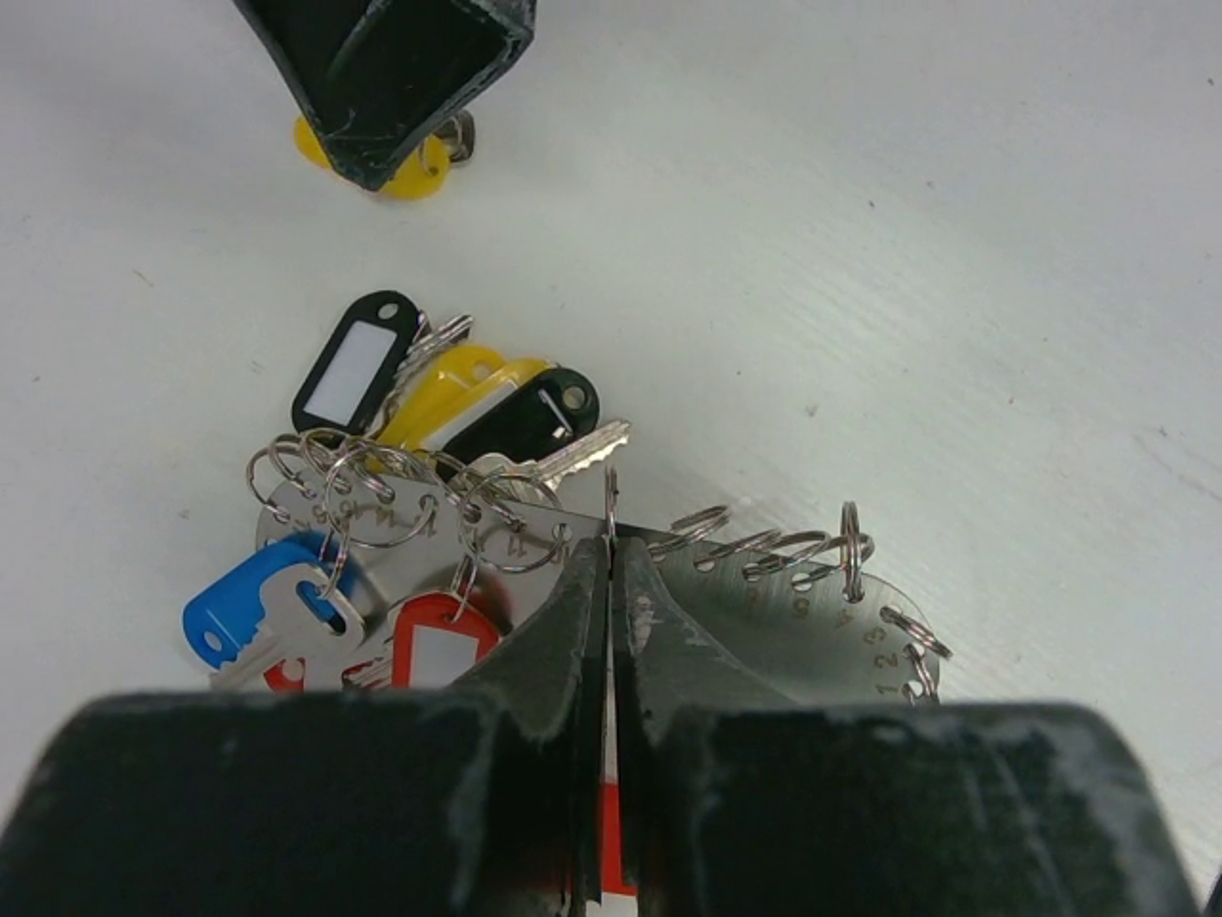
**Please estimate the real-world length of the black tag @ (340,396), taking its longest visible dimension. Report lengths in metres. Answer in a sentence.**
In the real world, the longest dimension of the black tag @ (340,396) is about 0.043 m.

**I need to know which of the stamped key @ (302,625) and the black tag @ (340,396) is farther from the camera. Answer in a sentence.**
Of the two, the stamped key @ (302,625) and the black tag @ (340,396), the farther is the black tag.

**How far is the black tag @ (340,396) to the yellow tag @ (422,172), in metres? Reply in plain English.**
Straight-line distance, the black tag @ (340,396) to the yellow tag @ (422,172): 0.070 m.

